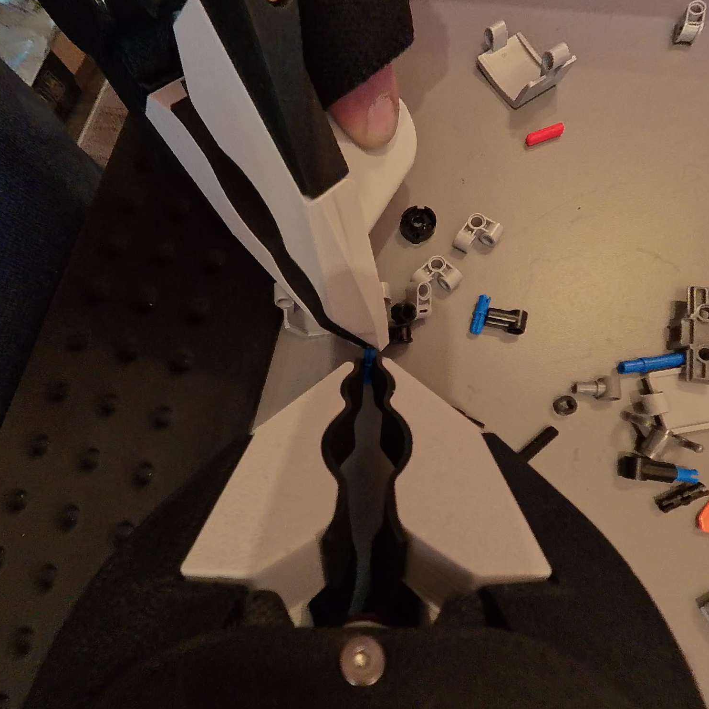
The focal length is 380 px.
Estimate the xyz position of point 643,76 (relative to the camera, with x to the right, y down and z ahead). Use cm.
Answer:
(13.3, -12.4, 18.7)

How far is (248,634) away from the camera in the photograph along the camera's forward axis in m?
0.05

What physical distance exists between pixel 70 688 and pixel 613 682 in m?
0.07

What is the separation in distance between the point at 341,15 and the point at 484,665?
11.9 cm

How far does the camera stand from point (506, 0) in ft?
0.69

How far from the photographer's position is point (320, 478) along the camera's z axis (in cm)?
7.9

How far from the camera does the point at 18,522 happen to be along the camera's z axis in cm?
14.2

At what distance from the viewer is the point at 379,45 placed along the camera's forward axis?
0.302 feet

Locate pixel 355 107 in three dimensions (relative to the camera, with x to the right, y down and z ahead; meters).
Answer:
(0.001, -0.063, 0.109)

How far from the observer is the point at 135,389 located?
152 millimetres

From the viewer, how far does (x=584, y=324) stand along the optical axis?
0.511 feet

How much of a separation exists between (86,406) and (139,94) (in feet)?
0.36

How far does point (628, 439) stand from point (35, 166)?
0.26 meters

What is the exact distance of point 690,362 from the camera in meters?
0.14

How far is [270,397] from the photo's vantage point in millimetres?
166

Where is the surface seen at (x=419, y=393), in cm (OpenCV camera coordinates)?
(1.9, 1.2, 10.8)

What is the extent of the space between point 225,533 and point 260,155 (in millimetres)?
87
